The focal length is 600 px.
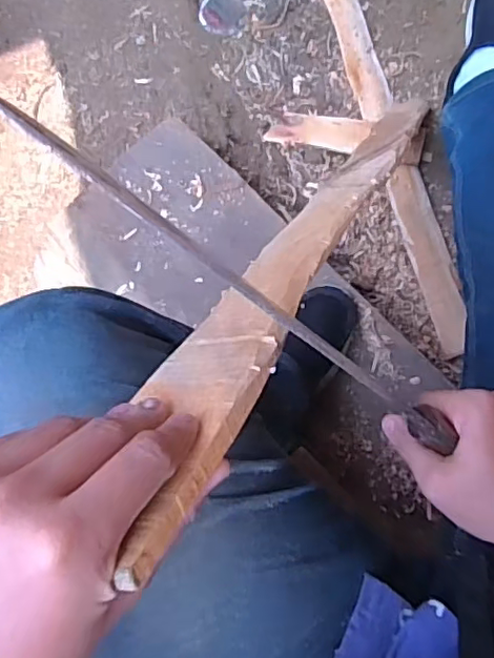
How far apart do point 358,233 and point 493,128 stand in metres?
0.294

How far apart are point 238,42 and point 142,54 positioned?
163mm

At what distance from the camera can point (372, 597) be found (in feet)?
1.352

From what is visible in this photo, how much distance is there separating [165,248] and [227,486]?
49.5 centimetres

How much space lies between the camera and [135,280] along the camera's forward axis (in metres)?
0.829

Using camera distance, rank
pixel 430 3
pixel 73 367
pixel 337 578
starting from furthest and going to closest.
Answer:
1. pixel 430 3
2. pixel 337 578
3. pixel 73 367

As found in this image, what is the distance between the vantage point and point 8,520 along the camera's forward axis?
0.206 meters

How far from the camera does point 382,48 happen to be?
3.000 ft

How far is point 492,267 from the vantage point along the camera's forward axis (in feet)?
2.010

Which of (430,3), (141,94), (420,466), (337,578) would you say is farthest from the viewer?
(141,94)

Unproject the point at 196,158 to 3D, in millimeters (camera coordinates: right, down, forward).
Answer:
(-70, -237, 814)

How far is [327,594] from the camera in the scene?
0.403 m

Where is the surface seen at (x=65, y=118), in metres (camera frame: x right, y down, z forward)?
(-0.295, -0.346, 0.974)

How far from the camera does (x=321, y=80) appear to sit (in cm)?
95.1

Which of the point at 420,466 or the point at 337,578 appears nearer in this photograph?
the point at 420,466

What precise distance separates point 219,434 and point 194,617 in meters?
0.142

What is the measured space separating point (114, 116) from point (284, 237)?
2.036 feet

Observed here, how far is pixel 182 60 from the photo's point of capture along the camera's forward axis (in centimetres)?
95.8

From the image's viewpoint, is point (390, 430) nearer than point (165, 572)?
No

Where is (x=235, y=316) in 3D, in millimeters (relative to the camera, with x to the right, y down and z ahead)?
(-6, -8, 361)

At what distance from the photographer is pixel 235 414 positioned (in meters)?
0.284

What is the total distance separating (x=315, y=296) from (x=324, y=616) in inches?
14.87

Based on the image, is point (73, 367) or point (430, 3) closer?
point (73, 367)
